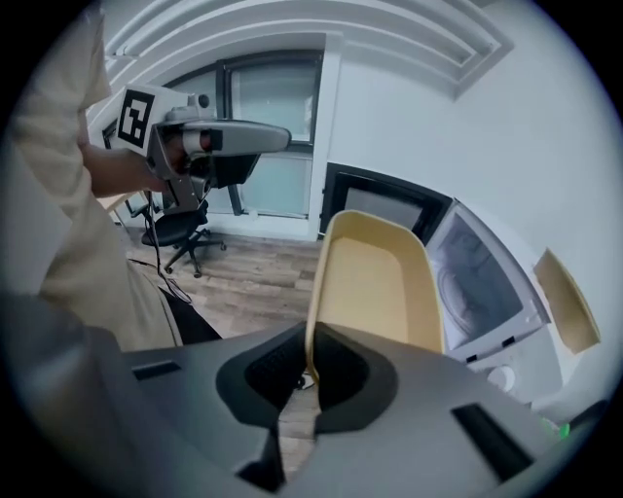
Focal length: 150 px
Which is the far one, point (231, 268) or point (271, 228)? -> Point (271, 228).
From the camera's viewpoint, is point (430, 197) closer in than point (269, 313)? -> Yes.
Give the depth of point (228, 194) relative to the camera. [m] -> ~1.55 m.
